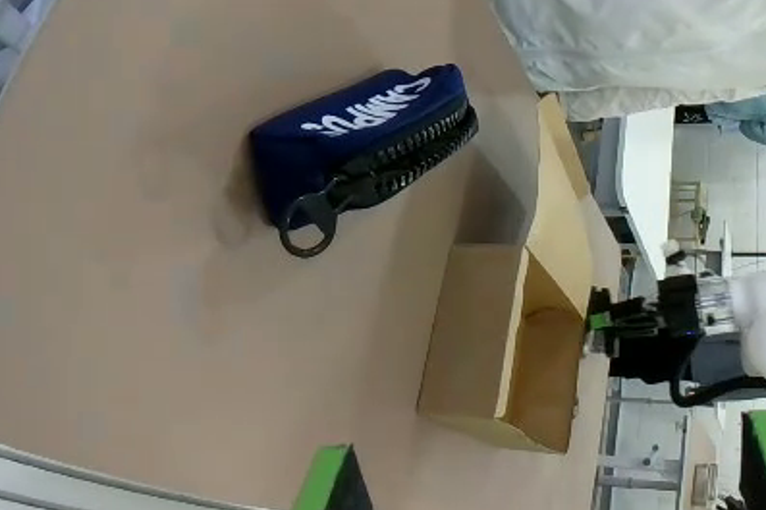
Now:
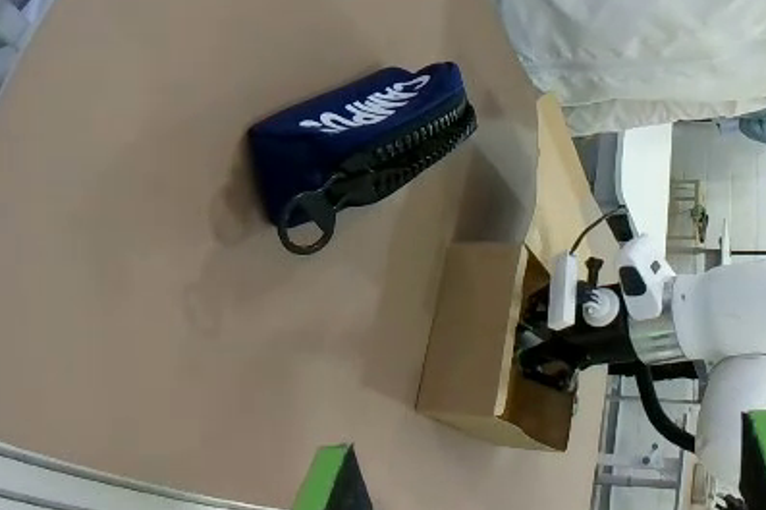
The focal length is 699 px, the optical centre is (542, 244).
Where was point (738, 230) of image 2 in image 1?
[738, 232]
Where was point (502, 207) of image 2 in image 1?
[504, 210]
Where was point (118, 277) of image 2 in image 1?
[120, 279]
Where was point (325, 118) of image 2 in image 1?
[326, 121]
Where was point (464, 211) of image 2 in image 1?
[465, 213]
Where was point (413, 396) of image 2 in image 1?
[415, 399]
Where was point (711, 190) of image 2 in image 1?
[711, 191]
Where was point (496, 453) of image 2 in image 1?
[497, 454]
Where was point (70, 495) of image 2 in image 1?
[71, 497]
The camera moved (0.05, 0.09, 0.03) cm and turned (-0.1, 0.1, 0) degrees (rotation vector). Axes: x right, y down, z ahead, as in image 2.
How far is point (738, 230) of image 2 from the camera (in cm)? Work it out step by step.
Same point in image 1: (738, 232)
Lens distortion: small
Corrected for the turn = (738, 232) rotated by (0.1, -0.1, 0) degrees = (737, 231)
Disparity in x = 737 − 738 = -1 px, too small to triangulate
Estimated depth ≈ 474.3 cm
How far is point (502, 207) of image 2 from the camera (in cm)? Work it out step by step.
Same point in image 1: (504, 210)
Lens distortion: small
Corrected for the turn = (504, 210) rotated by (0.1, -0.1, 0) degrees = (503, 209)
Disparity in y = 209 − 207 = 2 px, too small to triangulate
Estimated depth ≈ 86.8 cm
